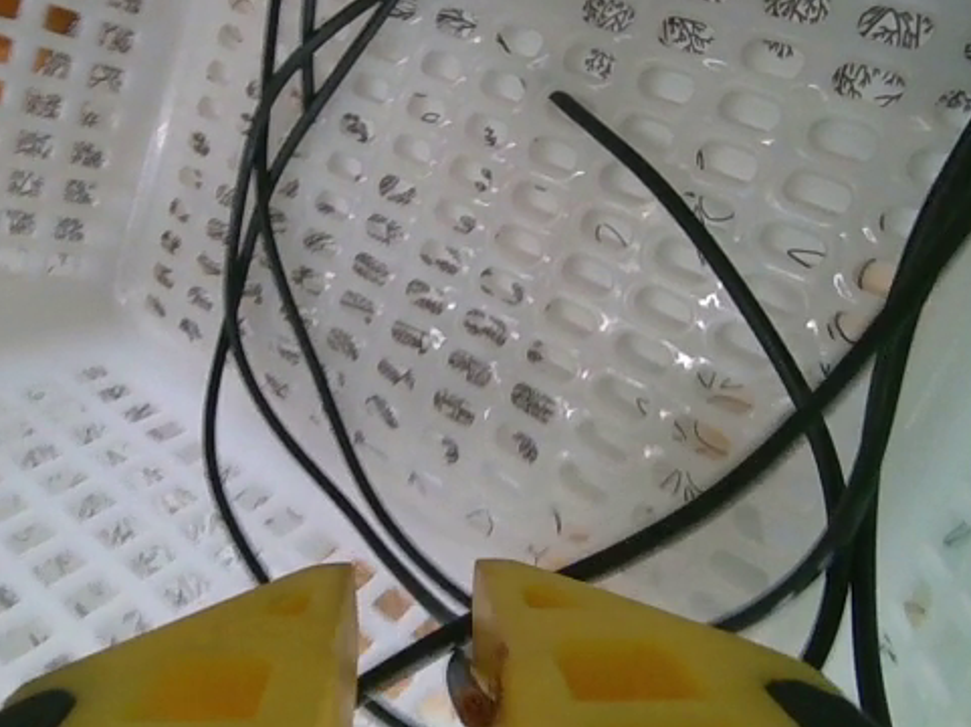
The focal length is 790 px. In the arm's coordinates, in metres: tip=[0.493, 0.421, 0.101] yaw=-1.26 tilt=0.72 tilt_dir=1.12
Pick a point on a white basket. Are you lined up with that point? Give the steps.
White basket: at (7, 15)
Spot straight below the gripper: (609, 487)
Error right in the image: about -0.124 m
Error up in the image: about 0.106 m
Image right, in the arm's axes = (cos(yaw), sin(yaw)) = (cos(-1.26), sin(-1.26)) = (0.306, -0.952)
Image up, in the arm's axes = (-sin(yaw), cos(yaw)) = (0.952, 0.306)
Move = error right * image right + error up * image up = -0.124 * (0.306, -0.952) + 0.106 * (0.952, 0.306) = (0.063, 0.150) m
New position = tip + move = (0.493, 0.421) + (0.063, 0.150) = (0.556, 0.571) m
Length of the move = sqrt(0.063^2 + 0.150^2) = 0.163 m
Lined up (within 0.02 m)? 0.163 >= 0.02, so no
